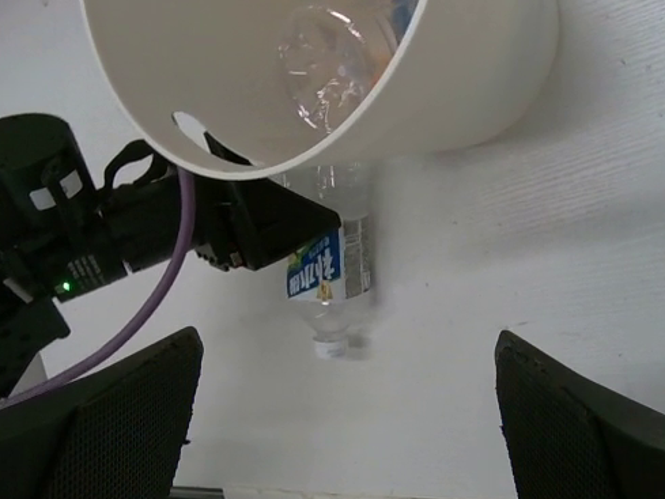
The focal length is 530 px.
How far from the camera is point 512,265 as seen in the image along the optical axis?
0.414 metres

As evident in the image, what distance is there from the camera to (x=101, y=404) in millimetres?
97

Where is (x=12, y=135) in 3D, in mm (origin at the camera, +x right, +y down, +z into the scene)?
(-178, -63, 313)

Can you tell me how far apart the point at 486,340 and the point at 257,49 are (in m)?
0.281

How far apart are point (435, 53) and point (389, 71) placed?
2.7 cm

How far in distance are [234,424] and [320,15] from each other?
19.82 inches

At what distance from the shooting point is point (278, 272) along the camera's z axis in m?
0.552

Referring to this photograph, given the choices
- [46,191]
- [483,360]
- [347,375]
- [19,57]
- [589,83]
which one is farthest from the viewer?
[19,57]

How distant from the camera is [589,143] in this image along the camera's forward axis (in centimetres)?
37.1

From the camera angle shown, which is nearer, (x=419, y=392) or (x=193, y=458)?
(x=419, y=392)

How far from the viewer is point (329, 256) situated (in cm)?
44.1

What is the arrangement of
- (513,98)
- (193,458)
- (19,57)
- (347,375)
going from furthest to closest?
1. (19,57)
2. (193,458)
3. (347,375)
4. (513,98)

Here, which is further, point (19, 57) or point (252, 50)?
point (19, 57)

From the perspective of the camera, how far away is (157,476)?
0.393ft

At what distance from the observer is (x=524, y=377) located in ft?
0.378

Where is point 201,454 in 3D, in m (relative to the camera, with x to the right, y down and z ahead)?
(-0.164, 0.259, 0.666)

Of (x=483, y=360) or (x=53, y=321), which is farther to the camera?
(x=483, y=360)

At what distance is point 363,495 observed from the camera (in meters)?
0.530

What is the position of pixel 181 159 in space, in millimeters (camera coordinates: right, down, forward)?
(-67, -40, 247)

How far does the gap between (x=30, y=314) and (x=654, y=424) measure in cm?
34.4

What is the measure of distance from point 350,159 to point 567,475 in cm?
17.7

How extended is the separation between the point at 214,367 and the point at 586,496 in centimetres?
58.6

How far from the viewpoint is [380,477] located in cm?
51.5
